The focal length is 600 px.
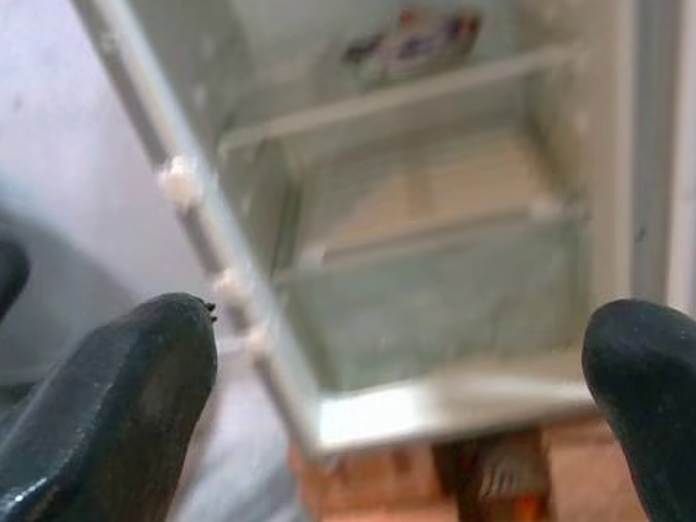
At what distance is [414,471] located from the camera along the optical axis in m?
0.842

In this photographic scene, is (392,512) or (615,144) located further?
(392,512)

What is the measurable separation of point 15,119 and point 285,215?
1.818ft

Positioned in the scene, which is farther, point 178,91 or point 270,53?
point 270,53

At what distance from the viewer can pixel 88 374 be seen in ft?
0.227

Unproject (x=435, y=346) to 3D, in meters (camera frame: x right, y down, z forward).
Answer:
(0.119, 0.117, 0.818)

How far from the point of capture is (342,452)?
800mm

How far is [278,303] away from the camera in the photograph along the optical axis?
0.744 meters

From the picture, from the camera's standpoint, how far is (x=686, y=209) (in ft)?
1.410

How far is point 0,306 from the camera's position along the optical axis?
962mm

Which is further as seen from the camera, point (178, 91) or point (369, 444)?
point (369, 444)

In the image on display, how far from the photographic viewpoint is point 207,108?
64.7 centimetres

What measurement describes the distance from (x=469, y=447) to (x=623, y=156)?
2.016 feet

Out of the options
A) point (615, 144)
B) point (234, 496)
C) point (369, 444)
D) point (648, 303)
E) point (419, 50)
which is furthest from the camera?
point (234, 496)

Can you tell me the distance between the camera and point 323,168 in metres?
0.901

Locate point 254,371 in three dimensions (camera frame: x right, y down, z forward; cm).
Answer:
(-11.0, 13.1, 71.0)

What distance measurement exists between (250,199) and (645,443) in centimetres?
66.4

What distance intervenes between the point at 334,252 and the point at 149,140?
0.836 feet

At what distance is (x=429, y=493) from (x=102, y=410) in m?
0.875

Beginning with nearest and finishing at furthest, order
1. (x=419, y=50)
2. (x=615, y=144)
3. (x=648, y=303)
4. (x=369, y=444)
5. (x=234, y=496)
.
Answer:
(x=648, y=303), (x=615, y=144), (x=419, y=50), (x=369, y=444), (x=234, y=496)

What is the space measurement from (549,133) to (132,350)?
2.536ft

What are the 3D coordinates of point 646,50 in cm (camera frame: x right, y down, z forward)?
(22.8, -16.0, 45.8)

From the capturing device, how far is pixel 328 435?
0.803 meters
